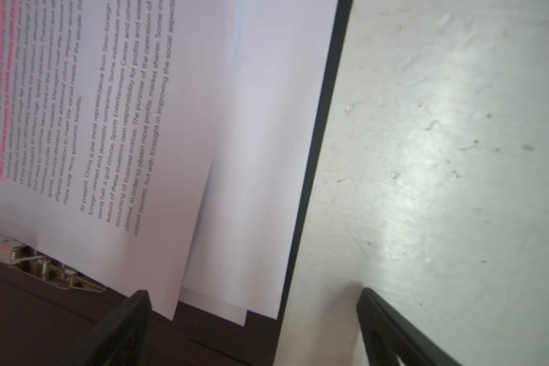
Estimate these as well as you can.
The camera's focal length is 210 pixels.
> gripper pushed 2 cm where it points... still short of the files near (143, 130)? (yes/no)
yes
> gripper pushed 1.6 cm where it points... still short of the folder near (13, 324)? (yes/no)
yes
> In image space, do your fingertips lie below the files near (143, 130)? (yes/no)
Yes.
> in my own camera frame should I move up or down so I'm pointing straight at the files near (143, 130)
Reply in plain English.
The answer is up.
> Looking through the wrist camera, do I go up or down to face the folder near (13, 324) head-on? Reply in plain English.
Shift down.
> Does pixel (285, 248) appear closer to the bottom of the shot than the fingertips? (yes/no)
No.
